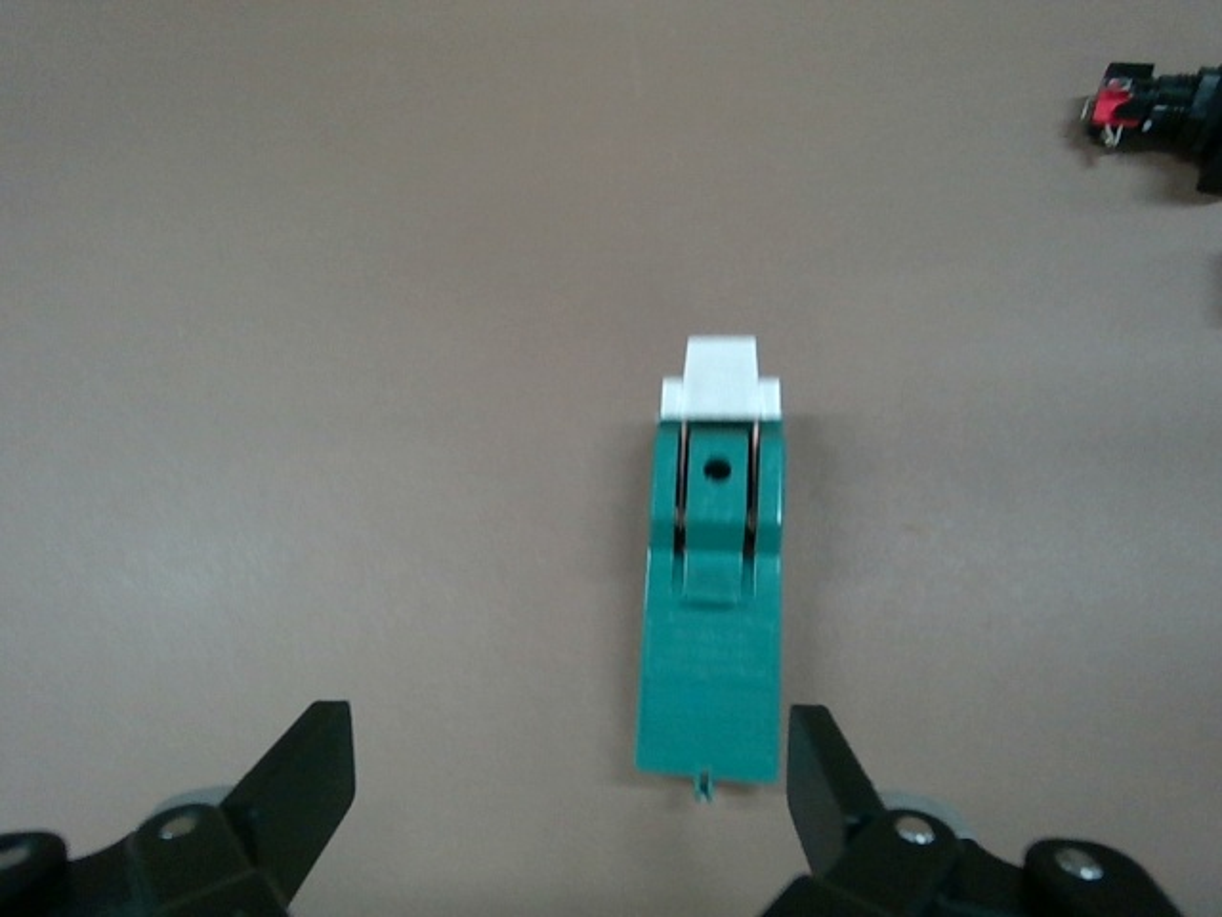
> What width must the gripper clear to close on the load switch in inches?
1.7 inches.
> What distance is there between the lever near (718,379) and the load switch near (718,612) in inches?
2.9 inches.
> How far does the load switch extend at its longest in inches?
5.5 inches.
